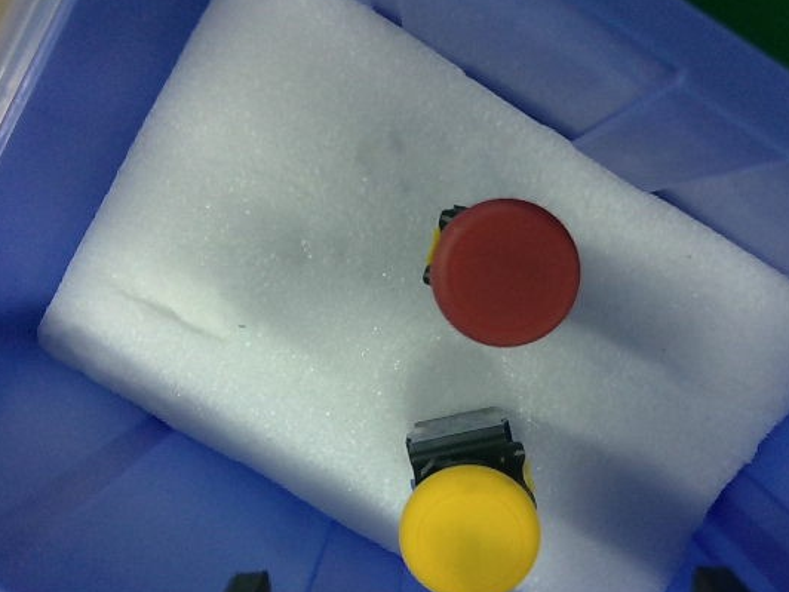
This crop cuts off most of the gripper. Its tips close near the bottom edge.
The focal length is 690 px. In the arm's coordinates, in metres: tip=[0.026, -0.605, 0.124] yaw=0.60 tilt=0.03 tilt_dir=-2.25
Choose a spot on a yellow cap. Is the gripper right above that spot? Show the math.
Yellow cap: at (469, 530)
Where the gripper would land: (471, 540)
Gap right in the picture ≈ -0.001 m
Gap up in the picture ≈ 0.003 m
Picture right, in the arm's axes = (cos(yaw), sin(yaw)) = (cos(0.60), sin(0.60)) = (0.825, 0.565)
Picture up, in the arm's axes = (-sin(yaw), cos(yaw)) = (-0.565, 0.825)
Move = gap right × picture right + gap up × picture up = -0.001 × (0.825, 0.565) + 0.003 × (-0.565, 0.825) = (-0.003, 0.002) m
New position = tip + move = (0.026, -0.605) + (-0.003, 0.002) = (0.023, -0.603) m
Length of the move = √((-0.003)² + 0.002²) = 0.004 m
Lined up (within 0.02 m)? 0.004 < 0.02, so yes
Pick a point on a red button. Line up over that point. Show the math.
Red button: at (504, 263)
Where the gripper would land: (471, 540)
Gap right in the picture ≈ 0.010 m
Gap up in the picture ≈ 0.074 m
Picture right, in the arm's axes = (cos(yaw), sin(yaw)) = (cos(0.60), sin(0.60)) = (0.825, 0.565)
Picture up, in the arm's axes = (-sin(yaw), cos(yaw)) = (-0.565, 0.825)
Move = gap right × picture right + gap up × picture up = 0.010 × (0.825, 0.565) + 0.074 × (-0.565, 0.825) = (-0.034, 0.067) m
New position = tip + move = (0.026, -0.605) + (-0.034, 0.067) = (-0.008, -0.538) m
Length of the move = √((-0.034)² + 0.067²) = 0.075 m
Lined up to begin with (within 0.02 m)? 0.075 ≥ 0.02, so no
